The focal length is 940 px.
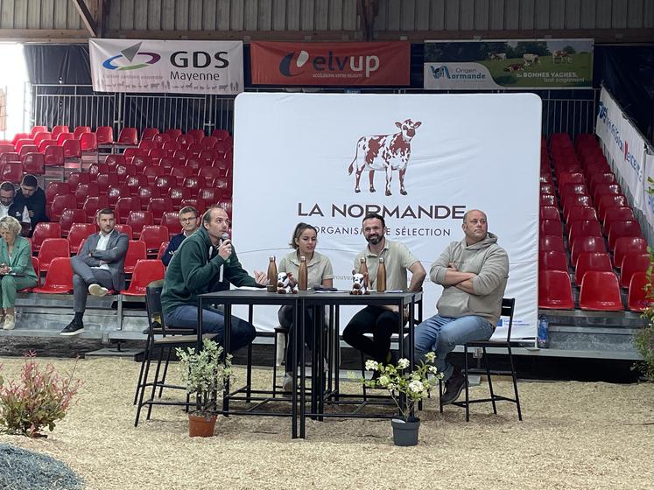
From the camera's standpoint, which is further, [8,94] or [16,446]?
[8,94]

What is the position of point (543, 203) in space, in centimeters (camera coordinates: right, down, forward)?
(264, -51, 1147)

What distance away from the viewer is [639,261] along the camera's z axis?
9.30 meters

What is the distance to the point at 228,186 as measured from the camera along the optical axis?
1384cm

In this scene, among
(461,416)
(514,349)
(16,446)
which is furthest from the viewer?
(514,349)

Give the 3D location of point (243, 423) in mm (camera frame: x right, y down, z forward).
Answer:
(-522, 1118, 5898)

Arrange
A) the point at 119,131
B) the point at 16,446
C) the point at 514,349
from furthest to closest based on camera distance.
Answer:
1. the point at 119,131
2. the point at 514,349
3. the point at 16,446

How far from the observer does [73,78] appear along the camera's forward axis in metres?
18.2

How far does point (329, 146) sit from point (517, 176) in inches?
63.3

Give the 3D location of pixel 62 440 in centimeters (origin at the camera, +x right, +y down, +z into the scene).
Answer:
(-137, 101, 487)

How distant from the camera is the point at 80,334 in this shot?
8.84 metres

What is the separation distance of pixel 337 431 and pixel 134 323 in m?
3.88

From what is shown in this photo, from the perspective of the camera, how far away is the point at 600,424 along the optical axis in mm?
5871

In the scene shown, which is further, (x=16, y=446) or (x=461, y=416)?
(x=461, y=416)

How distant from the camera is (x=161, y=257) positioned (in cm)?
966

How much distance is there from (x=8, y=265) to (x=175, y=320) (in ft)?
11.8

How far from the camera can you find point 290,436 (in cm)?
545

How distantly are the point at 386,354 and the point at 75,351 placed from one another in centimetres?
416

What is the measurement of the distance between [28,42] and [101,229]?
900 cm

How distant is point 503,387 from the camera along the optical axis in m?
7.62

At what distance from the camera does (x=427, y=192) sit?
7.97 m

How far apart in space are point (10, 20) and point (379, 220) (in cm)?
1248

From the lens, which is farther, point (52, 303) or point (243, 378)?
point (52, 303)
